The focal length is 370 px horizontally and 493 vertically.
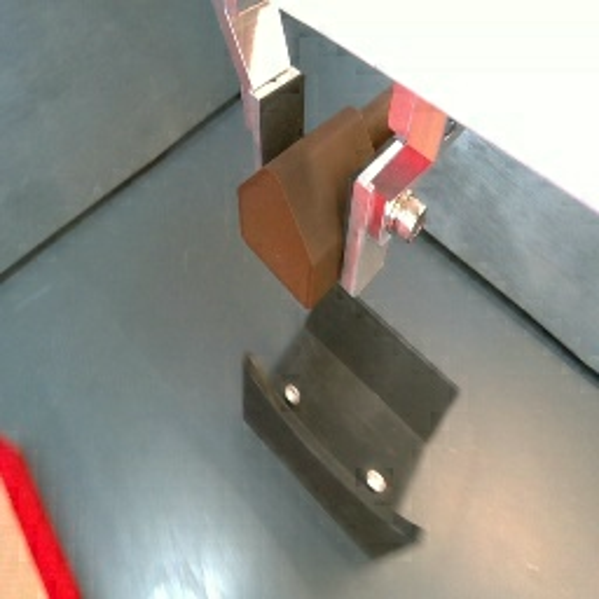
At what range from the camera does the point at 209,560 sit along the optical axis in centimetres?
23.6

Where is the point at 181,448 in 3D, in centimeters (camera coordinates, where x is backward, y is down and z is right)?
(-26.3, 7.9, -8.0)

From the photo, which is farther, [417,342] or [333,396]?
[417,342]

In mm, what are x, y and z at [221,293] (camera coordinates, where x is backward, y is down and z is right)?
(-321, -5, -62)

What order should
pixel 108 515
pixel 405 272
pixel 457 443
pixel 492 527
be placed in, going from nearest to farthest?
pixel 108 515 → pixel 492 527 → pixel 457 443 → pixel 405 272

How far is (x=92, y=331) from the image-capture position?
293 mm

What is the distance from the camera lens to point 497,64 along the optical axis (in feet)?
0.210

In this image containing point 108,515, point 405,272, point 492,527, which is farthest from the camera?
point 405,272

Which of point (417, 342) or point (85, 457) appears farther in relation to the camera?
point (417, 342)

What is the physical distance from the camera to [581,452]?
0.296m

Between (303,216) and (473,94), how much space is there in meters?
0.064

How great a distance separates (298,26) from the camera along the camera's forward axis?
405mm

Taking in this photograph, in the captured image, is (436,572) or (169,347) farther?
(169,347)

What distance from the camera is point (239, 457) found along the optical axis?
0.870ft

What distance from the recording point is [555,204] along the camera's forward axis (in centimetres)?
32.7

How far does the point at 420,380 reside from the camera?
0.902 feet

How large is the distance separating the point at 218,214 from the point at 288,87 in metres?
0.232

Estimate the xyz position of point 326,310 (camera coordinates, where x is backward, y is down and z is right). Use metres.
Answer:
(-0.300, 0.005, 0.028)

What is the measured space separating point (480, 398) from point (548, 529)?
0.268ft

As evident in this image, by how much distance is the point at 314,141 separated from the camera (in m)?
0.129

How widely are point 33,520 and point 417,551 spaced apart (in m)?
0.243

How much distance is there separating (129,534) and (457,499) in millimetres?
231

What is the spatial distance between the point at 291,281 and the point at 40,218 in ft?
0.926
